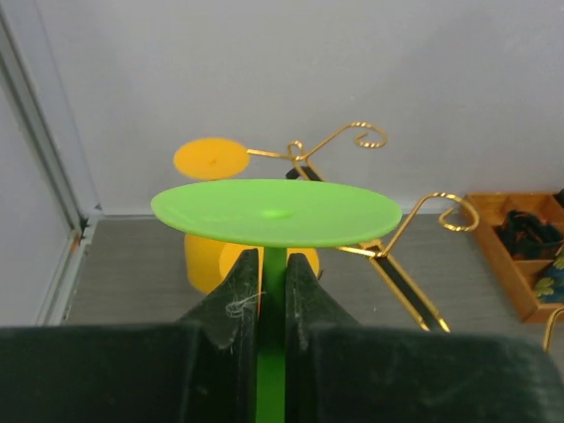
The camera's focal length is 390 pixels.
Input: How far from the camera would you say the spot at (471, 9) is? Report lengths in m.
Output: Close to 0.545m.
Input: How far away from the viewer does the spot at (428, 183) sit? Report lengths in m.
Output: That's 0.763m.
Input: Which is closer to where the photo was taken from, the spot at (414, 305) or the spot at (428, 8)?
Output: Should be the spot at (414, 305).
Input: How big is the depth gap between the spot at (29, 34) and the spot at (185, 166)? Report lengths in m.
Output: My estimate is 0.128m.
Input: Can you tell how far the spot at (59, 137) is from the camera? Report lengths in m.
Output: The depth is 0.616m.
